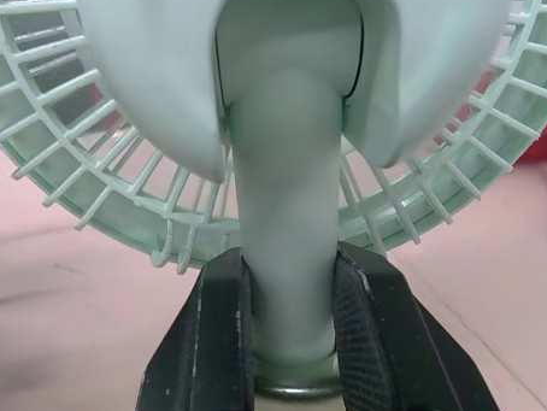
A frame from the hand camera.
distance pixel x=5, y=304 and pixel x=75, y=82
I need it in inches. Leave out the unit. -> 10.0
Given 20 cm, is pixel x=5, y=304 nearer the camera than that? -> nope
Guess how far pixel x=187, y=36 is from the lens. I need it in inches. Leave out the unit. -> 2.2
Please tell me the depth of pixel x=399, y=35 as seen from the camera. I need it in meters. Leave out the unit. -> 0.060
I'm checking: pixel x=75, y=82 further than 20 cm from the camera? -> nope
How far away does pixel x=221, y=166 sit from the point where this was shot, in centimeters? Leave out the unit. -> 6.5
